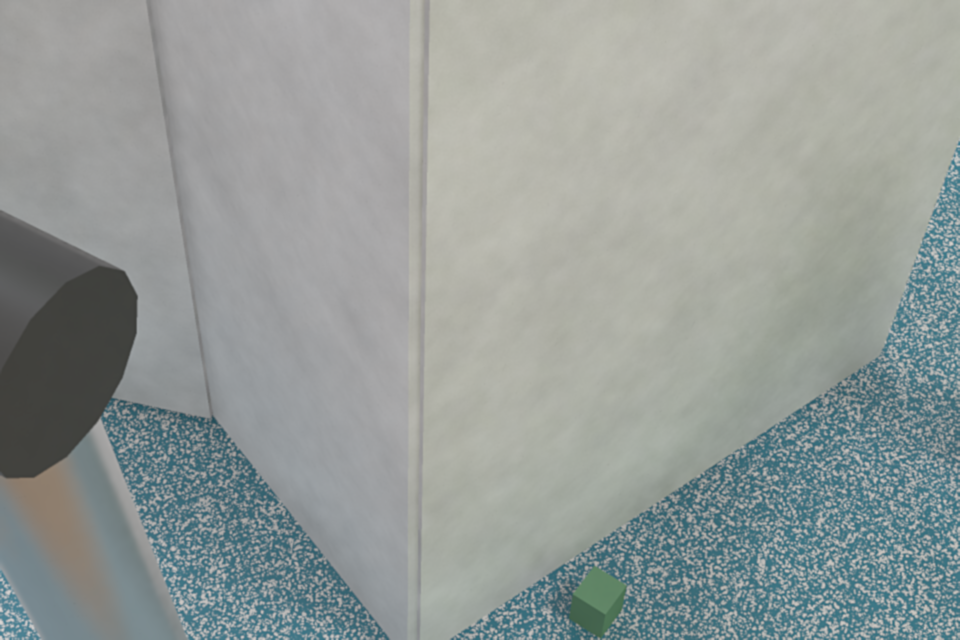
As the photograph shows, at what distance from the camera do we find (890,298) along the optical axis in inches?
49.26

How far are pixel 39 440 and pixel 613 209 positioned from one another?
409 mm

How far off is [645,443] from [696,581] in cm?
11.7

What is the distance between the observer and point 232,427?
1234mm

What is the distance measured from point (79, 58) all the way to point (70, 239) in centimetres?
17.3

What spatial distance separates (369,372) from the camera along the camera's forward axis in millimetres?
940

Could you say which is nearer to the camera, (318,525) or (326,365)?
(326,365)

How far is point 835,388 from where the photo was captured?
1299 mm

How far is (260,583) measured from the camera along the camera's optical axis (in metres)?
1.179

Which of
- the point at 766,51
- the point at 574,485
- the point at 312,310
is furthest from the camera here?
the point at 574,485

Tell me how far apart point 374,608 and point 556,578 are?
130 mm

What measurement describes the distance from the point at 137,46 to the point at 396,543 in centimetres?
33.2

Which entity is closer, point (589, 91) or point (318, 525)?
point (589, 91)

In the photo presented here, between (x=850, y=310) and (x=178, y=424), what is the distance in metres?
0.493

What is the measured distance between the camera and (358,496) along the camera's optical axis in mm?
1063

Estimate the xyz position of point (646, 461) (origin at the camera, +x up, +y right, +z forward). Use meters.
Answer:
(-0.096, 0.113, 1.166)

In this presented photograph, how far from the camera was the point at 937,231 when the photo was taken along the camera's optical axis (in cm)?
140.0

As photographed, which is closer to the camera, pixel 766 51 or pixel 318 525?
pixel 766 51

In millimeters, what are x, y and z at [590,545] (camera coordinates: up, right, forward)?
(-158, 78, 1205)

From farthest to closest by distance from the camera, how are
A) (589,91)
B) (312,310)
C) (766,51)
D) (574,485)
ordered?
1. (574,485)
2. (312,310)
3. (766,51)
4. (589,91)

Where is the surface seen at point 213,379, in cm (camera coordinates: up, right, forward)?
(-4.2, -18.9, 121.5)

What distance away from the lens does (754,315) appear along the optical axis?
3.659 feet

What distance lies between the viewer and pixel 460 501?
102.5cm
